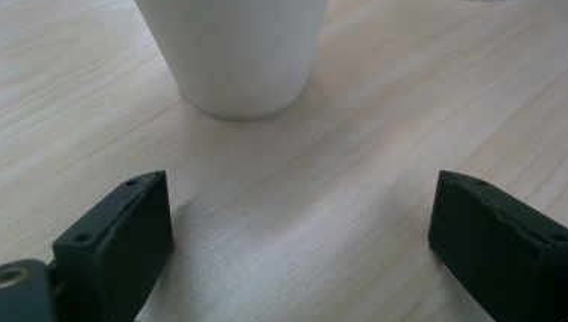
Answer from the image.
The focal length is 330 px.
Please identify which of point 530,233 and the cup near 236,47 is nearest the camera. Point 530,233
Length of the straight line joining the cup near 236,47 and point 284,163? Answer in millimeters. Around 45 millimeters
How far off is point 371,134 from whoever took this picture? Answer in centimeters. Around 13.0 centimeters
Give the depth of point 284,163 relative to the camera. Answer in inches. Around 4.8 inches
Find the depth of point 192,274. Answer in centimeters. Around 10.4 centimeters
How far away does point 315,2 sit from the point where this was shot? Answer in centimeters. Around 9.9 centimeters
